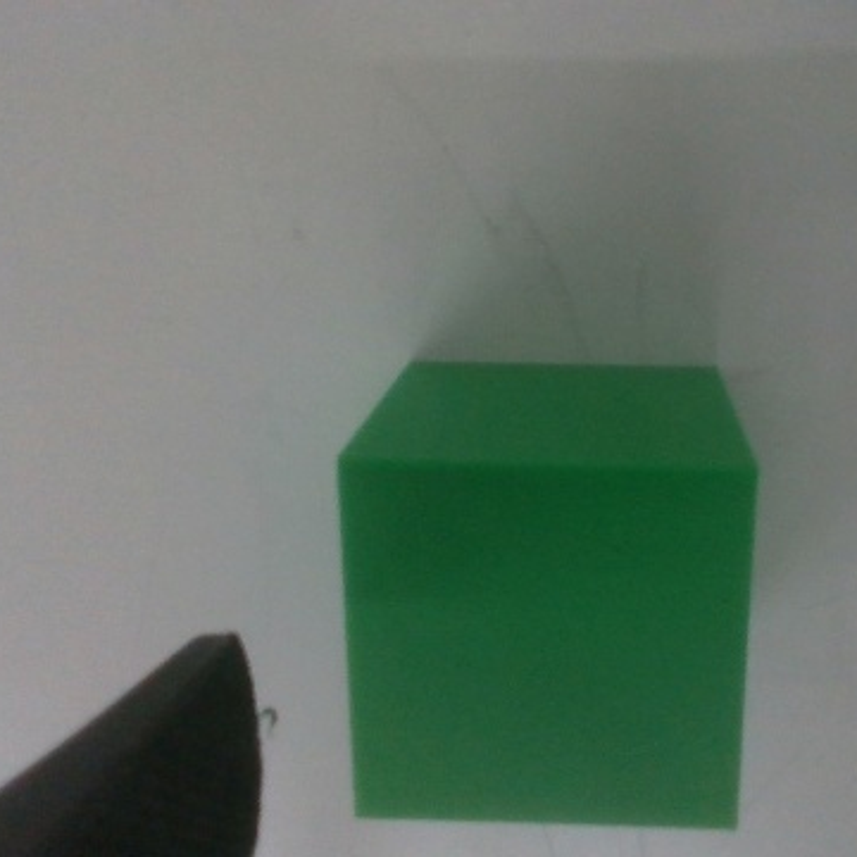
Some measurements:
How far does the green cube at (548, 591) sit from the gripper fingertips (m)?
Estimated at 0.014 meters.

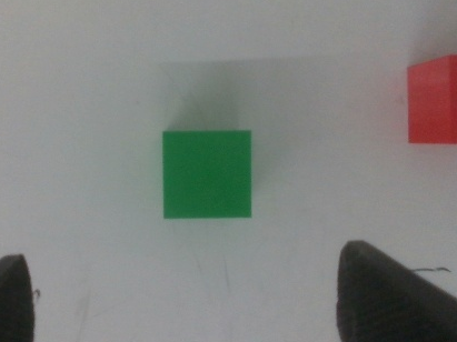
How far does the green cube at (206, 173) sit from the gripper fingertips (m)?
Estimated at 0.151 meters.

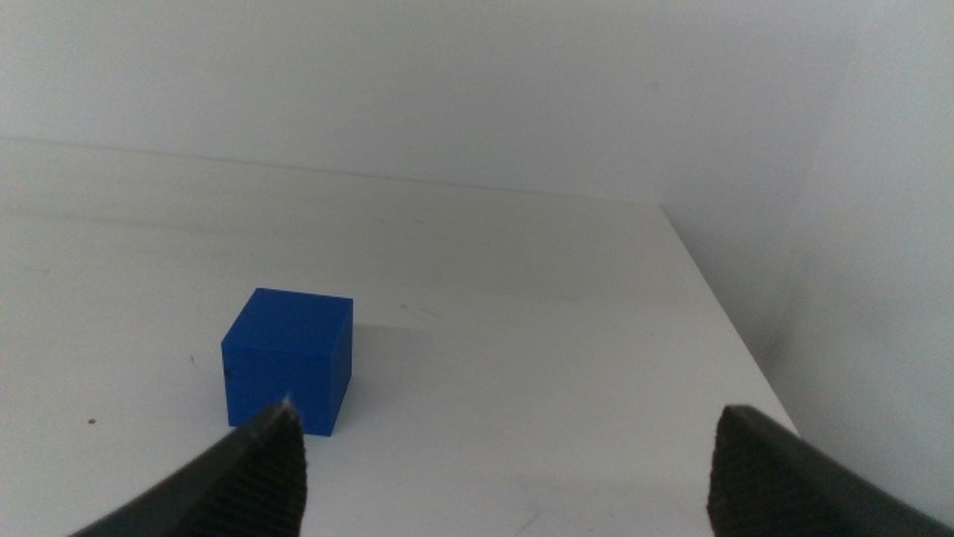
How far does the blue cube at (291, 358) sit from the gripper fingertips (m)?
Estimated at 0.218 meters.

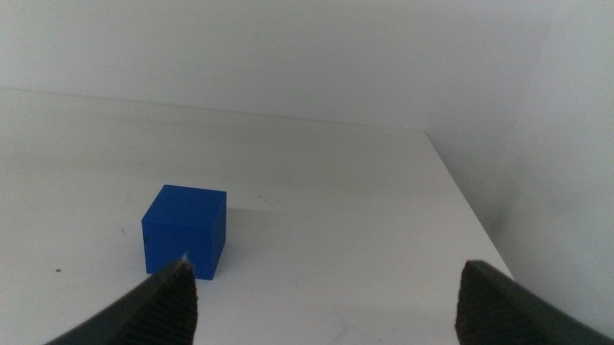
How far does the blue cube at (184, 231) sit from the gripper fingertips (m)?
Estimated at 0.220 meters.

